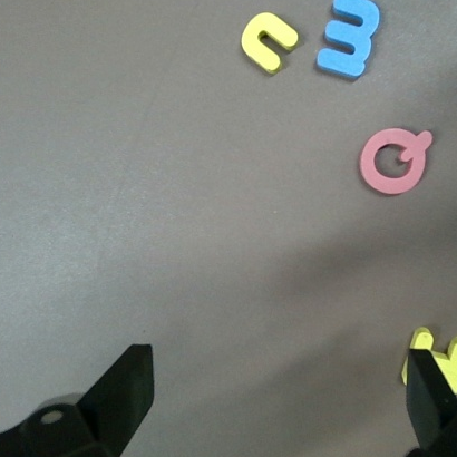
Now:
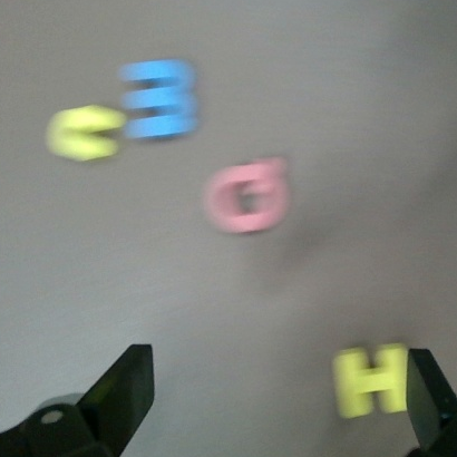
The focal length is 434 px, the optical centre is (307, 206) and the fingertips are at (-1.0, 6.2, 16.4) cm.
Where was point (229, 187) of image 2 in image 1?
[378, 145]
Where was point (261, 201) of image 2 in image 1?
[399, 166]
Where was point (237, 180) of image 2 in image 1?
[388, 141]
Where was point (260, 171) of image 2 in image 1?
[407, 138]
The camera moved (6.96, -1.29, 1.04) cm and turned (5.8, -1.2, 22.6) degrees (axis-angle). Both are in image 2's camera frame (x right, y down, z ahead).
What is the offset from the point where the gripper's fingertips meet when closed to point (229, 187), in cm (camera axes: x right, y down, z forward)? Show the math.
Same point in image 1: (378, 145)
Lens distortion: small
With the camera's turn undone = (378, 145) rotated by (-5.8, 1.2, -22.6) degrees = (366, 164)
Disparity in x = 366 - 229 = 137 px
Pixels from centre = 366 - 307 = 59 px
Depth = (focal length * move right - pixels from centre * move ahead) / disparity = (434 * 6.96 - 59 * 1.04) / 137 = (3020.64 - 61.36) / 137 = 2959.28 / 137 = 21.6 cm
Right of the camera = (x - centre x) * depth / focal length = (229 - 307) * 21.6 / 434 = -3.9 cm
Down from the camera = (y - centre y) * depth / focal length = (187 - 206) * 21.6 / 434 = -0.9 cm
Offset = (right, down, depth) - fingertips = (-3.9, -0.9, 21.6) - (-1.0, 6.2, 16.4) = (-2.9, -7.1, 5.2) cm
Is that point where the fingertips would close? no
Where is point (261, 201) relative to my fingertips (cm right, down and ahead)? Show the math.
Same point in image 1: (399, 166)
Lens distortion: small
With the camera's turn undone = (399, 166) rotated by (-5.8, 1.2, -22.6) degrees = (394, 175)
Disparity in x = 394 - 261 = 133 px
Pixels from centre = 394 - 307 = 87 px
Depth = (focal length * move right - pixels from centre * move ahead) / disparity = (434 * 6.96 - 87 * 1.04) / 133 = (3020.64 - 90.48) / 133 = 2930.16 / 133 = 22.0 cm
Right of the camera = (x - centre x) * depth / focal length = (261 - 307) * 22.0 / 434 = -2.3 cm
Down from the camera = (y - centre y) * depth / focal length = (201 - 206) * 22.0 / 434 = -0.3 cm
Offset = (right, down, depth) - fingertips = (-2.3, -0.3, 22.0) - (-1.0, 6.2, 16.4) = (-1.3, -6.5, 5.6) cm
Is that point where the fingertips would close? no
